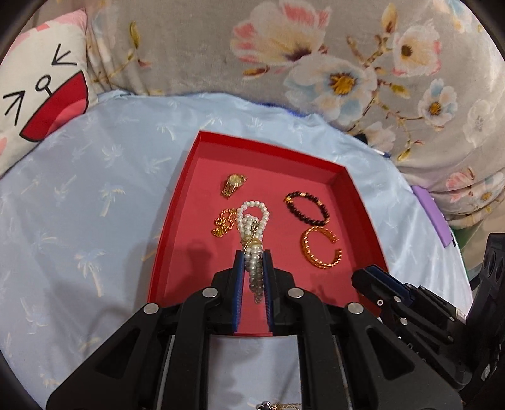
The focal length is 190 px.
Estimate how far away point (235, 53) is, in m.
0.311
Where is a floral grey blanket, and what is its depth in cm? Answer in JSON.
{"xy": [284, 47], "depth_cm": 29.4}
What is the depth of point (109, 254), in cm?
15.5
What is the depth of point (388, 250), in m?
0.272
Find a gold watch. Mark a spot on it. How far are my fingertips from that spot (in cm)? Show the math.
Where the fingertips would meet: pixel (252, 255), depth ~ 13.1 cm
Gold watch: pixel (232, 184), depth ~ 24.4 cm
Ahead = object depth - fingertip depth = 24.4 - 13.1 = 11.3 cm
Right of the fingertips ~ -2.5 cm
Down from the fingertips ~ -6.0 cm
Distance = sqrt(ahead**2 + right**2 + down**2) = sqrt(11.3**2 + (-2.5)**2 + (-6.0)**2) = 13.0 cm
